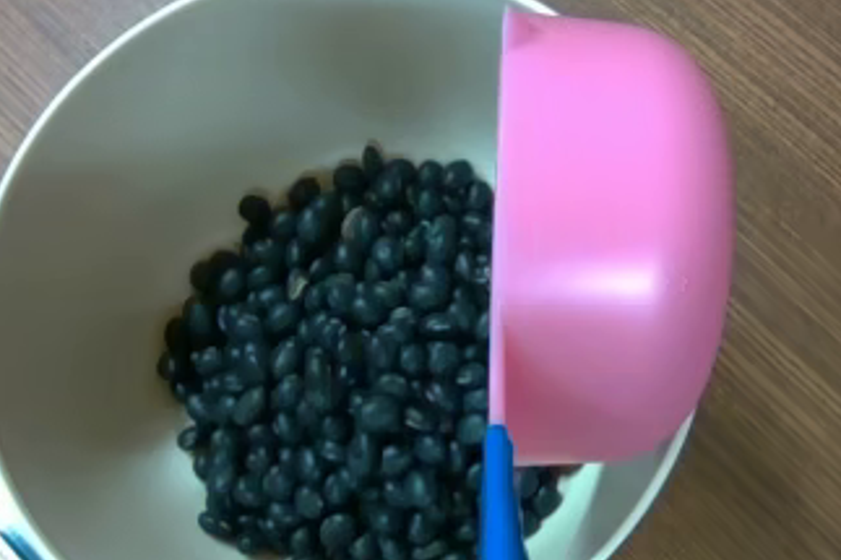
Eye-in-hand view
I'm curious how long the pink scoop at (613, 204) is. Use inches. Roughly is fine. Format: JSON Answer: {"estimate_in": 3}
